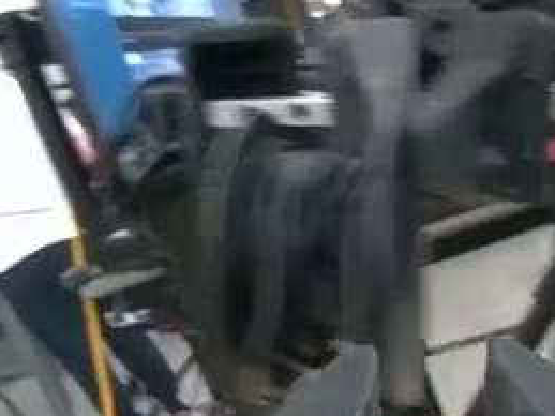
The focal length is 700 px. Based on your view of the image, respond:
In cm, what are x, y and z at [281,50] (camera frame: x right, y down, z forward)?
(0.3, -5.5, 24.9)

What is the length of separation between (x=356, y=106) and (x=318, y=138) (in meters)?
0.040

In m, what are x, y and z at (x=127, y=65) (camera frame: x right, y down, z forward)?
(-0.206, -0.199, 1.034)

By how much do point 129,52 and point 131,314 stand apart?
0.398m

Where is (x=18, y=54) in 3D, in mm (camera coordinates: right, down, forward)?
(-361, -215, 1061)

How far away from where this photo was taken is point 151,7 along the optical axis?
1.147m

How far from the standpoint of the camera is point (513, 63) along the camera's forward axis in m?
0.209

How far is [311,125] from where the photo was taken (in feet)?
0.793

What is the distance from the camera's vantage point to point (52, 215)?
95.76 inches

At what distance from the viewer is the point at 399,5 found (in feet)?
0.780

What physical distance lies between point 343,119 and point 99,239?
0.951 metres

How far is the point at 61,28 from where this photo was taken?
0.918 metres

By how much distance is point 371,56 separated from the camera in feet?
0.695

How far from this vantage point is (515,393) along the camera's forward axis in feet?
0.289

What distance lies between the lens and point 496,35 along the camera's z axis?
0.217 meters

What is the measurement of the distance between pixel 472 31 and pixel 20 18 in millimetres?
956
